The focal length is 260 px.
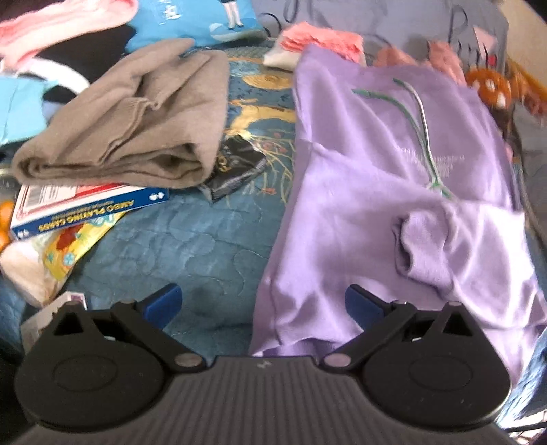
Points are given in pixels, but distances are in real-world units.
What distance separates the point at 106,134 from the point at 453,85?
53.2 centimetres

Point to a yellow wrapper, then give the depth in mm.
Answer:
(75, 246), 186 mm

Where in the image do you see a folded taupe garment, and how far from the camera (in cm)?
(133, 120), 21.4 cm

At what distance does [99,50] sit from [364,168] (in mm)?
436

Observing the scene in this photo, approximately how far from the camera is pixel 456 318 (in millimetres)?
71

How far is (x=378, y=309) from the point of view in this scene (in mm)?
98

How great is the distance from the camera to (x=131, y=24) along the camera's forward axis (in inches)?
12.62

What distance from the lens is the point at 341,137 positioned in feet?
0.874

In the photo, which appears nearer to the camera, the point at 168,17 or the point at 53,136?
the point at 53,136

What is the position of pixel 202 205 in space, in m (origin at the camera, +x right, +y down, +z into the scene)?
(-0.056, -0.017, 0.227)

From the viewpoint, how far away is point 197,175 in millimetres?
214

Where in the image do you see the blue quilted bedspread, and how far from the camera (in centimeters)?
(191, 246), 20.5 centimeters

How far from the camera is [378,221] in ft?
0.710

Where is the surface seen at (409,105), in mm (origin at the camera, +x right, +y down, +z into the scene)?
(226, -186, 320)

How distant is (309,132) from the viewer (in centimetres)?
26.9

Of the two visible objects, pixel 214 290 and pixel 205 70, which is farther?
pixel 205 70

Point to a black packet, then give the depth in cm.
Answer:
(236, 164), 23.3 cm

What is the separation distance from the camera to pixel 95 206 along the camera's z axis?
0.198 meters

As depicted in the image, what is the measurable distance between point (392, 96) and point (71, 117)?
1.446ft

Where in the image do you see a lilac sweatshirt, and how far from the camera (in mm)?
[393, 191], 230 mm

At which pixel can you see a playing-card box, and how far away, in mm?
(85, 209), 193 mm

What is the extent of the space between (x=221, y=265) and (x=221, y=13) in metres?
0.531
